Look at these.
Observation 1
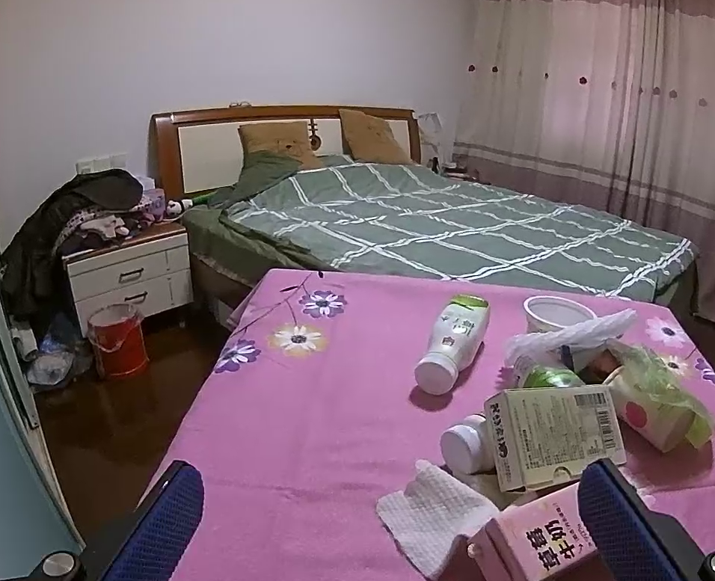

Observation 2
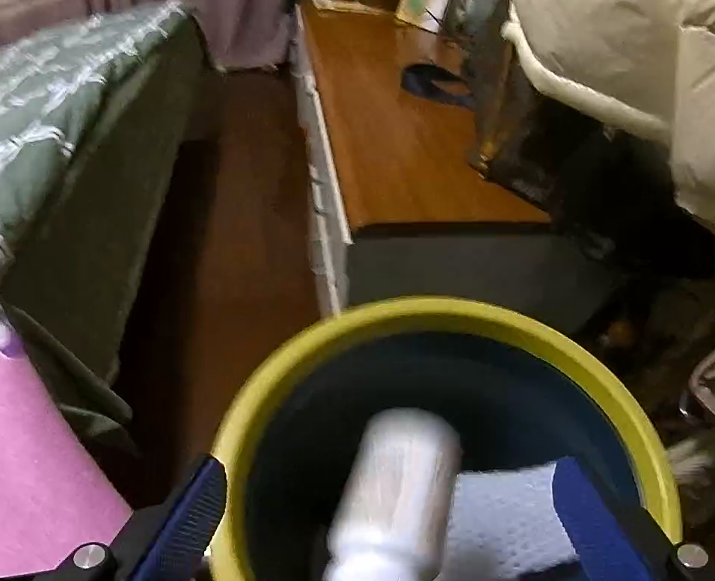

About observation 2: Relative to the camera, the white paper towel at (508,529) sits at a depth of 26.0 centimeters.
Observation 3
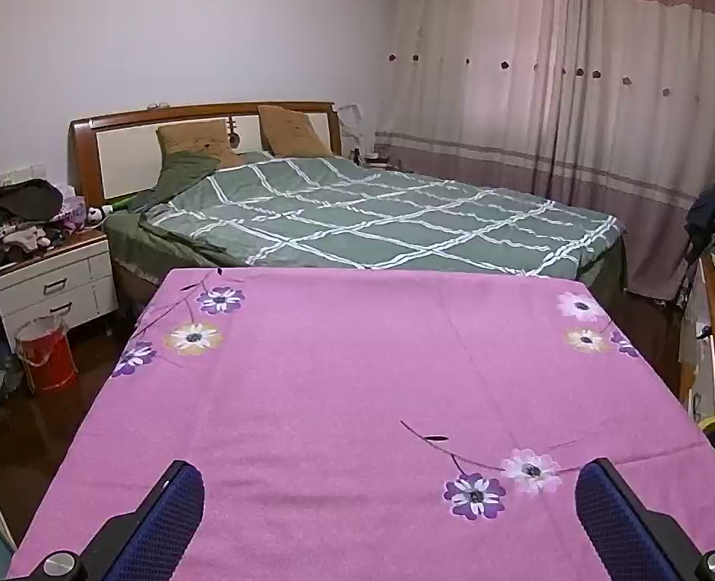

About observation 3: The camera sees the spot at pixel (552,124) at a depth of 291.4 centimeters.
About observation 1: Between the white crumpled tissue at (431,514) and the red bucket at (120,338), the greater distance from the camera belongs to the red bucket.
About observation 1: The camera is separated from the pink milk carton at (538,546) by 21.6 centimeters.
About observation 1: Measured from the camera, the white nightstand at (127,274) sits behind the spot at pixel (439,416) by 141.8 centimeters.
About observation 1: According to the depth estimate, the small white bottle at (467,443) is 32.1 centimeters from the camera.
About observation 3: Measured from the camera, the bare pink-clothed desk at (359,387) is 43.8 centimeters away.
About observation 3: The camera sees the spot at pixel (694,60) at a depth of 212.6 centimeters.
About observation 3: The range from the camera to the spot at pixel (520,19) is 281.0 centimeters.
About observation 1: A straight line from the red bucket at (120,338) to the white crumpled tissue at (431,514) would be 172.7 centimeters long.
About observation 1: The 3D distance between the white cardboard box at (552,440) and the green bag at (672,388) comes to 14.7 centimeters.
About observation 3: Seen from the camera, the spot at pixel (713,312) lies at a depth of 116.0 centimeters.
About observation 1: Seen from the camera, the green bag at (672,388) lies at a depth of 33.7 centimeters.
